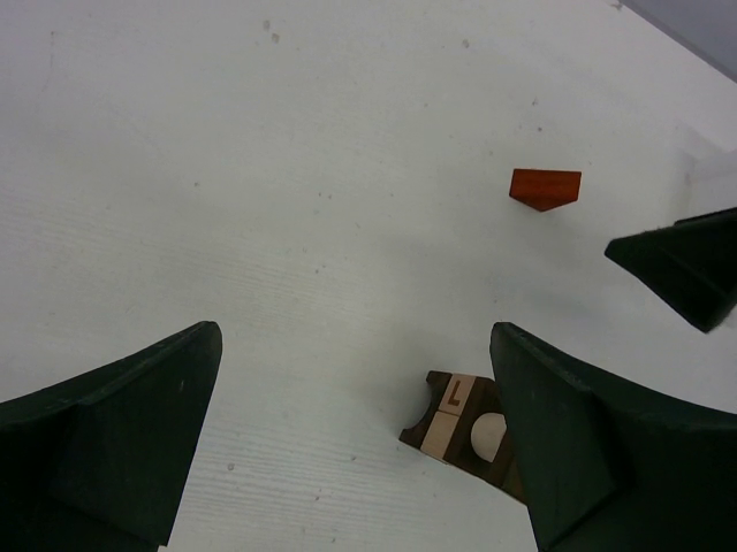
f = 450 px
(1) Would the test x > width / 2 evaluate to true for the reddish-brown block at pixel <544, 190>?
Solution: yes
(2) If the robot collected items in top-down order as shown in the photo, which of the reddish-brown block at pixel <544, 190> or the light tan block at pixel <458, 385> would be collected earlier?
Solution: the reddish-brown block
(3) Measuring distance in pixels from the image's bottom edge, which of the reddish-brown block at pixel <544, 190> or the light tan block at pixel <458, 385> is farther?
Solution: the reddish-brown block
